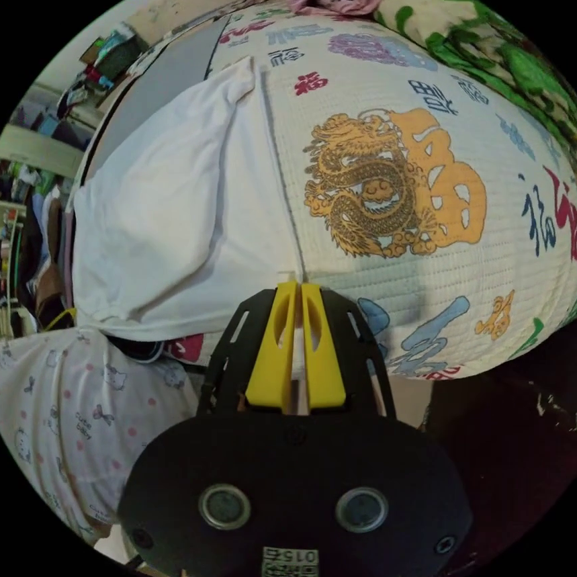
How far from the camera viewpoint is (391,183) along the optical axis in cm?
19.8

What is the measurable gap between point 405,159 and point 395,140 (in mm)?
34

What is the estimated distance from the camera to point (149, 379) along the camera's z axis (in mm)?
261

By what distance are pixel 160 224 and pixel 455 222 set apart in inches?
16.86

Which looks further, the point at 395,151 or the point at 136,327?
the point at 136,327

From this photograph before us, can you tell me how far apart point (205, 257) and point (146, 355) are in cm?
22.7

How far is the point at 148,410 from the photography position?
0.214m

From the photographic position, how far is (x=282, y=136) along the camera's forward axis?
237 millimetres

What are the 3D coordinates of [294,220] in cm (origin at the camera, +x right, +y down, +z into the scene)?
(0.7, -8.9, 24.1)

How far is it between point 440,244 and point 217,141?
0.353 m

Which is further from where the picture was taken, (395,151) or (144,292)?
(144,292)

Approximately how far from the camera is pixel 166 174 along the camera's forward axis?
0.836 ft

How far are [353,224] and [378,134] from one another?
0.143 m

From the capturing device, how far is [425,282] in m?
0.196

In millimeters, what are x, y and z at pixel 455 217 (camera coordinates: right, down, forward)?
(212, -92, 176)

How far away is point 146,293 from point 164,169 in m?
0.214

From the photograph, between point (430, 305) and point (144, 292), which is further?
point (144, 292)

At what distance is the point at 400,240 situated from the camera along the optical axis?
0.202 m

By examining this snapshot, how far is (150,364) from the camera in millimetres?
288

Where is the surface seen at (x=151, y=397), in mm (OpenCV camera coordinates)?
(-228, 176, 236)

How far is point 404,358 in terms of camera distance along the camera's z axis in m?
0.225
